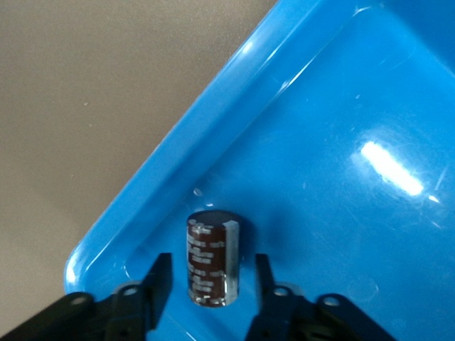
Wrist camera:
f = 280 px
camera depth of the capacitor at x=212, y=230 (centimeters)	14
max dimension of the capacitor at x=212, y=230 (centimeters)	5
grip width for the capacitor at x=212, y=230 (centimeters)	3
